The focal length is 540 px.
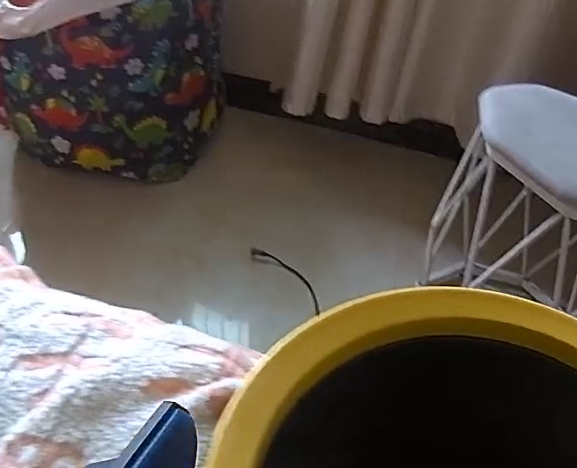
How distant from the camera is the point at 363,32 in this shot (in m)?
1.107

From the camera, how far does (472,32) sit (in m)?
1.111

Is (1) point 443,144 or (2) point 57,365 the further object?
(1) point 443,144

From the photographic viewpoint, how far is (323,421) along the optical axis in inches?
10.62

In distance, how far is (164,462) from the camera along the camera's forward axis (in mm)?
97

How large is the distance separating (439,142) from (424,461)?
3.704 feet

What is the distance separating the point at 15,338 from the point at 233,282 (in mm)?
748

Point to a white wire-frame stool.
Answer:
(573, 193)

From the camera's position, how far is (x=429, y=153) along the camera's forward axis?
139.1 centimetres

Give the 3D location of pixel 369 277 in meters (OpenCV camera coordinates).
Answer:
(0.158, 0.085, 1.055)

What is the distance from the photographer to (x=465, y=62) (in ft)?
3.817

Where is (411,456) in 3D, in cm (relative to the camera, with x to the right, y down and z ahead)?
(7.8, 14.8, 33.3)

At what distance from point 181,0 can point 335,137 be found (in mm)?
587

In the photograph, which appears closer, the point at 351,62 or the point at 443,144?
the point at 351,62

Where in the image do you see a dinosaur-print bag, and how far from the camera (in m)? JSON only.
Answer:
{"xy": [114, 98], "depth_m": 1.001}

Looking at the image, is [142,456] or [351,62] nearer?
[142,456]

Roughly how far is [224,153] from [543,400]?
1.082 meters

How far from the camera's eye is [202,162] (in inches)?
49.40

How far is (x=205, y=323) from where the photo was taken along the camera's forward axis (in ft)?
3.045
